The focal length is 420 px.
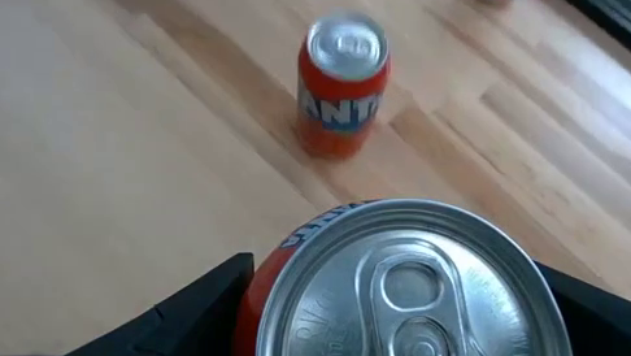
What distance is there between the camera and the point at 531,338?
66mm

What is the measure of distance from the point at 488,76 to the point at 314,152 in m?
0.20

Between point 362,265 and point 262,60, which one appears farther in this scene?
point 262,60

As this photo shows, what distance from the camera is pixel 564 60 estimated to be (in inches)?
17.38

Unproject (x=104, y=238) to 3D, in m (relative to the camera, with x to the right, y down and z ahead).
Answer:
(-0.099, 0.029, 0.206)

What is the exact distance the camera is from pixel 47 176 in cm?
21.6

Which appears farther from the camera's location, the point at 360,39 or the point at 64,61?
the point at 360,39

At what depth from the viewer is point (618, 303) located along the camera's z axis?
0.237ft

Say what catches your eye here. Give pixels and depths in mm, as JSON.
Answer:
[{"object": "red can", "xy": [408, 316], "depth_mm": 65}]

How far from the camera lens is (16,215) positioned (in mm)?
209

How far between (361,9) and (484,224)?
42.4cm

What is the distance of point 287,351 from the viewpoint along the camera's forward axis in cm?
6.3

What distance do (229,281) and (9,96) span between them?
0.21 m

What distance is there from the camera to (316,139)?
35.7cm

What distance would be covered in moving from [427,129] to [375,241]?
13.78 inches

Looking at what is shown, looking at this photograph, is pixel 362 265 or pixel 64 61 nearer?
pixel 362 265

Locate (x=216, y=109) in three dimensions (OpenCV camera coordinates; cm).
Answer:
(-9.1, -6.3, 40.1)

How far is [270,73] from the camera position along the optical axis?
0.42 m
